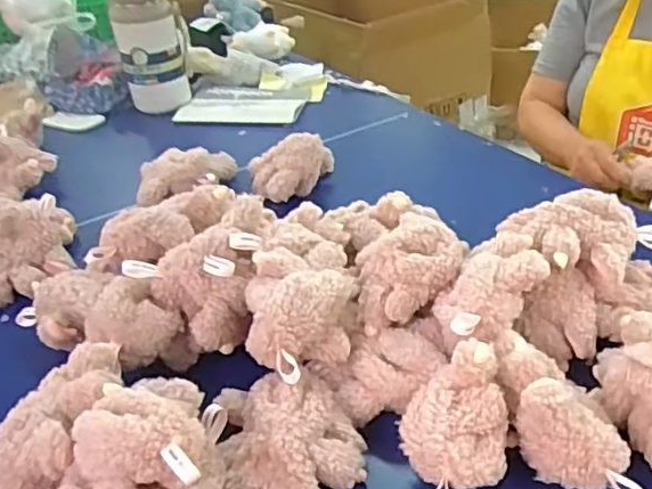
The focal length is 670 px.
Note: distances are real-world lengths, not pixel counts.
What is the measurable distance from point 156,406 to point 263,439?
0.274 ft

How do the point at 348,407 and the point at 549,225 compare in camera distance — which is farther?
the point at 549,225

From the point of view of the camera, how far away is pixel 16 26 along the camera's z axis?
4.558 feet

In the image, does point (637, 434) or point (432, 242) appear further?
point (432, 242)

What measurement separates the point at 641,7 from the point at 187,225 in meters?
0.737

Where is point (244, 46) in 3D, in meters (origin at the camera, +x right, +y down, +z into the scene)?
(-0.149, -0.367, 1.293)

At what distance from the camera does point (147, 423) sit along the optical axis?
0.420 meters

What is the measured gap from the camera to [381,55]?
5.196ft

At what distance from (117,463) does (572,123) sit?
89.7cm

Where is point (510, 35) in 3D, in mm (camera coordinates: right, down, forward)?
(666, -750, 2417)

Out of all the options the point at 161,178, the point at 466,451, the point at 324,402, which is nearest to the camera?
the point at 466,451

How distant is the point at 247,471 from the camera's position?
0.472 meters

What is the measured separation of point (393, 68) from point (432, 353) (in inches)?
46.57

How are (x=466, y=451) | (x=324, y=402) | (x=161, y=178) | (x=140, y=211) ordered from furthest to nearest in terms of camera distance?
1. (x=161, y=178)
2. (x=140, y=211)
3. (x=324, y=402)
4. (x=466, y=451)

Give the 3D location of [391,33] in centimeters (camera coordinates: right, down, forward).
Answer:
(15.4, -48.3, 156.8)

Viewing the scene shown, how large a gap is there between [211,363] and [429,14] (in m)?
1.187

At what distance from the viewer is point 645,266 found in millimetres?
594

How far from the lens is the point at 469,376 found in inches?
17.85

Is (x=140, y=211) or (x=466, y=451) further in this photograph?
(x=140, y=211)

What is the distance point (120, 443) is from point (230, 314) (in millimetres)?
180

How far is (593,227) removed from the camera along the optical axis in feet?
1.857

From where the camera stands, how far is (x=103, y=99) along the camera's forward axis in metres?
1.161

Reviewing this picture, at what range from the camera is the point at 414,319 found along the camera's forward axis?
1.844 feet
